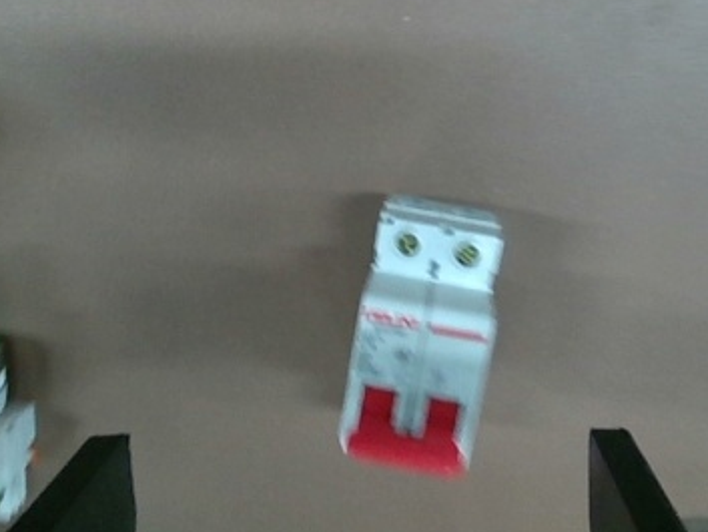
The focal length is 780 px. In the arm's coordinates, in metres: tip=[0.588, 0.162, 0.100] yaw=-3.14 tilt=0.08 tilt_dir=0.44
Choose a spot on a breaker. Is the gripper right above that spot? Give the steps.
Breaker: at (426, 334)
Spot straight below the gripper: (383, 355)
Error right in the image ~ 0.012 m
Error up in the image ~ 0.006 m
Image right, in the arm's axes = (cos(yaw), sin(yaw)) = (cos(-3.14), sin(-3.14)) = (-1.000, -0.002)
Image up, in the arm's axes = (-sin(yaw), cos(yaw)) = (0.002, -1.000)
Move = error right * image right + error up * image up = 0.012 * (-1.000, -0.002) + 0.006 * (0.002, -1.000) = (-0.012, -0.006) m
Target = tip + move = (0.588, 0.162) + (-0.012, -0.006) = (0.576, 0.156) m
Distance to move = sqrt((-0.012)**2 + (-0.006)**2) = 0.013 m
Lined up (within 0.02 m)? 0.013 < 0.02, so yes
